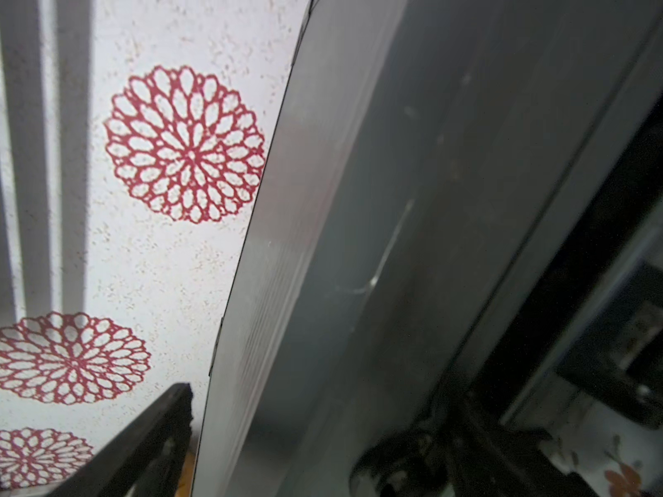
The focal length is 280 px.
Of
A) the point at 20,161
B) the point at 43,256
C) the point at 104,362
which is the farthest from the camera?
the point at 104,362

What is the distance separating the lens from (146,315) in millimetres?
412

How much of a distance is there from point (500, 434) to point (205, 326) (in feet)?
1.534

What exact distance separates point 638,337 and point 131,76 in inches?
14.92

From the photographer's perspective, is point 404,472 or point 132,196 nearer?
point 404,472

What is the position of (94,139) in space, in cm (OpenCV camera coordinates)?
(-25.1, -10.7, 27.6)

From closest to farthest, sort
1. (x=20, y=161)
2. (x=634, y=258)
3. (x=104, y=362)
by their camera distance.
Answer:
(x=634, y=258) → (x=20, y=161) → (x=104, y=362)

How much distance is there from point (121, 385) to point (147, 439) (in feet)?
1.790

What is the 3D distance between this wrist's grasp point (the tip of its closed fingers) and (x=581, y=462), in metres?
0.109

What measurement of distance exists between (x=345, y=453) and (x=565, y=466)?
10.2 centimetres

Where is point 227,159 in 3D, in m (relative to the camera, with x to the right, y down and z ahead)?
(-0.128, -0.101, 0.330)

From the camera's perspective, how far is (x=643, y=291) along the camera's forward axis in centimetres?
7.7

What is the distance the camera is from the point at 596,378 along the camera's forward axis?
8.3cm

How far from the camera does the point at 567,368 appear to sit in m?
0.087

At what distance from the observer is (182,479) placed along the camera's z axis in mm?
341

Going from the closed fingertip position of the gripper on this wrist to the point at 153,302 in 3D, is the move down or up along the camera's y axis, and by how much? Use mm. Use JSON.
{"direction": "down", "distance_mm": 26}

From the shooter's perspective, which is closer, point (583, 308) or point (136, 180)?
point (583, 308)

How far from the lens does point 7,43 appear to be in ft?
0.723

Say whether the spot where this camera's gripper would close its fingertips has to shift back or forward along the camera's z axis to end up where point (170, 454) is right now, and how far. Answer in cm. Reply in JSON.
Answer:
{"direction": "back", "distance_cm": 1.7}

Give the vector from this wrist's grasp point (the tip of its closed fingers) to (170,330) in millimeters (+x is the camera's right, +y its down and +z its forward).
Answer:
(-259, 75, 344)

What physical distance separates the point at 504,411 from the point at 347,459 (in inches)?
2.05

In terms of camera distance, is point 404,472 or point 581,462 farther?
point 581,462

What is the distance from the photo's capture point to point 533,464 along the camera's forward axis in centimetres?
6.8

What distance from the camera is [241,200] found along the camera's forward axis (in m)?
0.363

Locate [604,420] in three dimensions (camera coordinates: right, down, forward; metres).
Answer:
(0.103, 0.061, 0.113)

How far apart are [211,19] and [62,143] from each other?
0.639 ft

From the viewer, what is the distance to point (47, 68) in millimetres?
237
